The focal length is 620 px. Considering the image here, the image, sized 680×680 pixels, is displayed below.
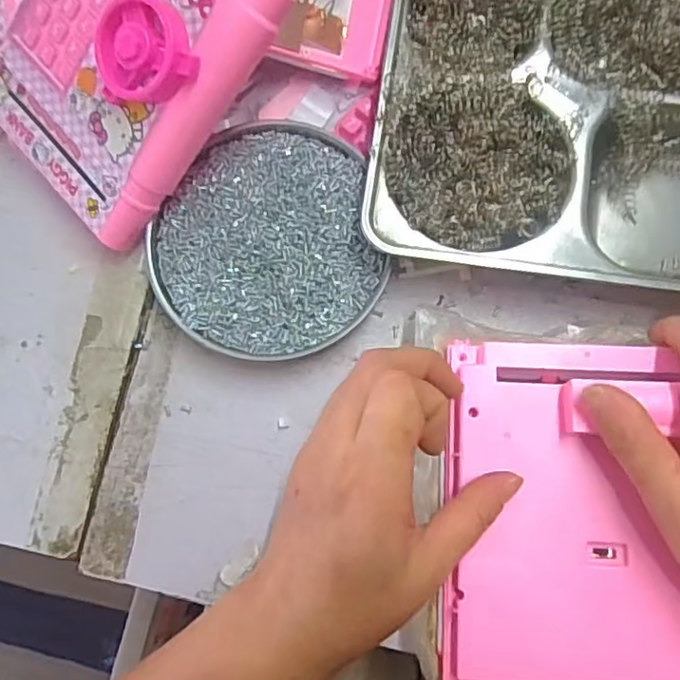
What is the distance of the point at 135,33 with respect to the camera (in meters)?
0.29

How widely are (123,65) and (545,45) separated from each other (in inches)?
8.82

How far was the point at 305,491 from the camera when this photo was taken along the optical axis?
25.7cm

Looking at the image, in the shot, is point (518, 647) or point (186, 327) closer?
point (518, 647)

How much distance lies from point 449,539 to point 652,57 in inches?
11.24

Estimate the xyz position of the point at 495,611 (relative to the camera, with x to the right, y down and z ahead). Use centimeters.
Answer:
(6.9, 12.1, 27.8)

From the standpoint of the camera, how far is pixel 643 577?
0.27 m

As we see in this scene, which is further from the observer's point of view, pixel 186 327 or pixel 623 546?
pixel 186 327

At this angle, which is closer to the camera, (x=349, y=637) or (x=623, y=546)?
(x=349, y=637)

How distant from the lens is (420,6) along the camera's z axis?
0.34 metres

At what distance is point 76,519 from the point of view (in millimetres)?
340

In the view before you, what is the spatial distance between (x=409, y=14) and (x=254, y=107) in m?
0.10

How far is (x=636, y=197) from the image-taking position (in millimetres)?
359

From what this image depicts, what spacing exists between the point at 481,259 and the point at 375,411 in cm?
12.3

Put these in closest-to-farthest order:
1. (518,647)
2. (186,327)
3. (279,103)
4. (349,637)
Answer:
(349,637) → (518,647) → (186,327) → (279,103)

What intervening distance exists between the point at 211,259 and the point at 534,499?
21.2 centimetres

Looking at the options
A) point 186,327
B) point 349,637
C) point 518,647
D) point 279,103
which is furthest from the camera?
point 279,103

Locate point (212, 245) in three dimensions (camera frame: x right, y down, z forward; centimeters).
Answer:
(-7.3, -5.4, 35.6)

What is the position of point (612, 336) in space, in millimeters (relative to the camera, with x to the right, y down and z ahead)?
(141, -2, 322)

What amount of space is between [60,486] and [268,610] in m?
0.16

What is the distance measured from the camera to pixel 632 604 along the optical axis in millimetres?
272

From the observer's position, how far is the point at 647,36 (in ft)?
1.13

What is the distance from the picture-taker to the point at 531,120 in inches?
13.11
